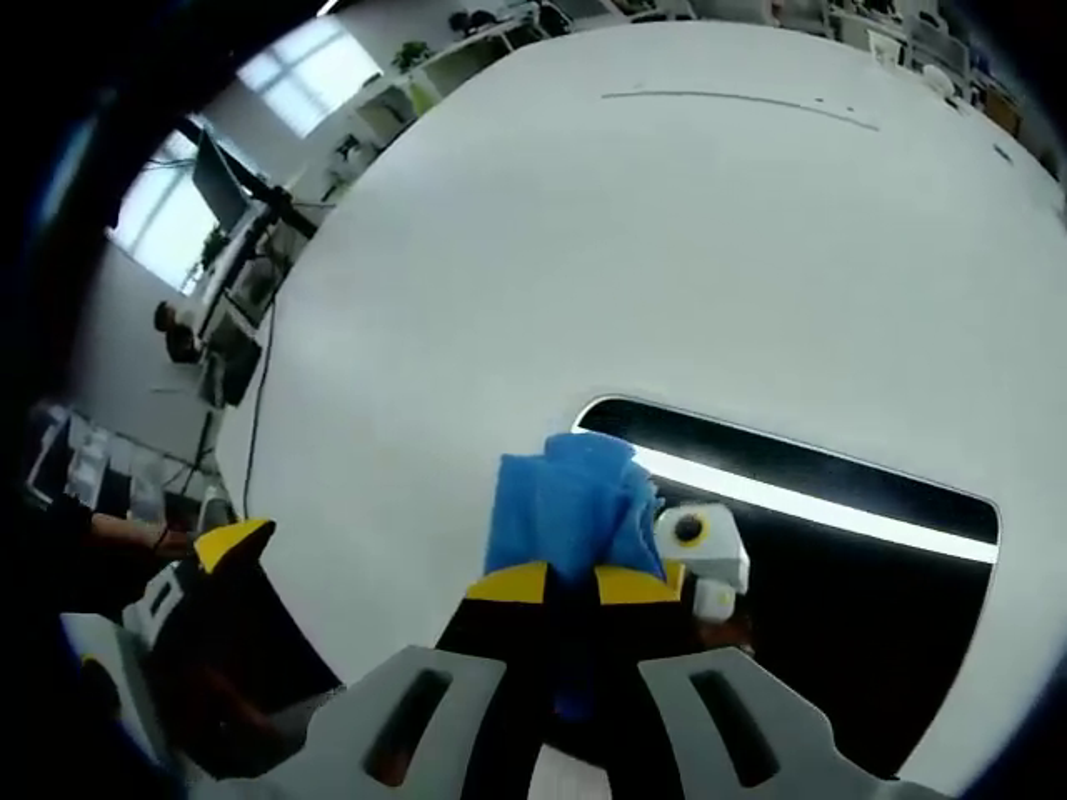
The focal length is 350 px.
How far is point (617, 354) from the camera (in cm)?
16.2
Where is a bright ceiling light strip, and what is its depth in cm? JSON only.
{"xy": [664, 465], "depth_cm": 13.2}
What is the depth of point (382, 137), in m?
2.999
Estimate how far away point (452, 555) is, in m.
0.158
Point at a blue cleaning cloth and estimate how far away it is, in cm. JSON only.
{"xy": [576, 507], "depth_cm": 10.8}
